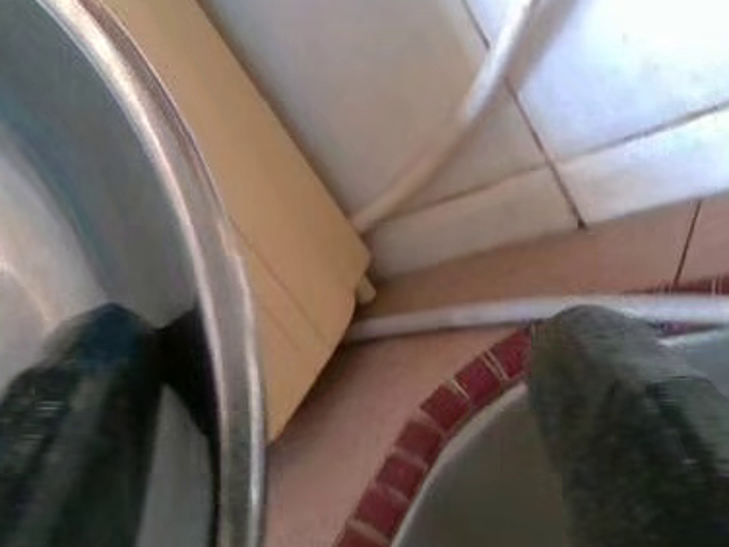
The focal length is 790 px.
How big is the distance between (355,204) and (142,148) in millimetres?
362

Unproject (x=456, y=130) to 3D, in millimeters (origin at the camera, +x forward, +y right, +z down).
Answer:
(387, 44, -70)

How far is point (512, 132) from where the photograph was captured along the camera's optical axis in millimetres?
381

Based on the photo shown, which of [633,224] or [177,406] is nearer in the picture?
[177,406]

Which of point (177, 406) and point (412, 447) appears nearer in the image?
point (177, 406)

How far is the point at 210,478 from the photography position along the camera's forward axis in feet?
0.28

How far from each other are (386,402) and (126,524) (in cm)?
29.3

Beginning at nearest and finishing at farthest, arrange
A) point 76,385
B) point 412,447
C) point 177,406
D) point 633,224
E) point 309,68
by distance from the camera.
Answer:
1. point 76,385
2. point 177,406
3. point 412,447
4. point 633,224
5. point 309,68

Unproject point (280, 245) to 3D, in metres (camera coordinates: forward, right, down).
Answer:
(0.383, -0.043, -0.014)

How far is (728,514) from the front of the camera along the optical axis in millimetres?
62

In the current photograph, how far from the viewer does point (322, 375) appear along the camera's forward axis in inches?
16.57

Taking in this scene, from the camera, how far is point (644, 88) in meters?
0.34

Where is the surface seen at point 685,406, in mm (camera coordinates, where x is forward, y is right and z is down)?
(72, 29, 12)

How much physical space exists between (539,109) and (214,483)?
31.7cm

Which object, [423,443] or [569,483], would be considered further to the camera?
[423,443]

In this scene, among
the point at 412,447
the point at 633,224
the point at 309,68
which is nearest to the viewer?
the point at 412,447

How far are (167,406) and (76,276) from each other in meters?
0.03

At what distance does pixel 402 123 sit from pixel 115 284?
31.3 cm

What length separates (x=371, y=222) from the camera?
0.45m

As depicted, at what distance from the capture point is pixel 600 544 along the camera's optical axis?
0.256 ft

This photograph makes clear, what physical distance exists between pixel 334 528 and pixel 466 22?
0.758 ft

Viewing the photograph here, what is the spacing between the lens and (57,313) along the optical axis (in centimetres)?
11.5

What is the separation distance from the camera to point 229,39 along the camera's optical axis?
426 mm
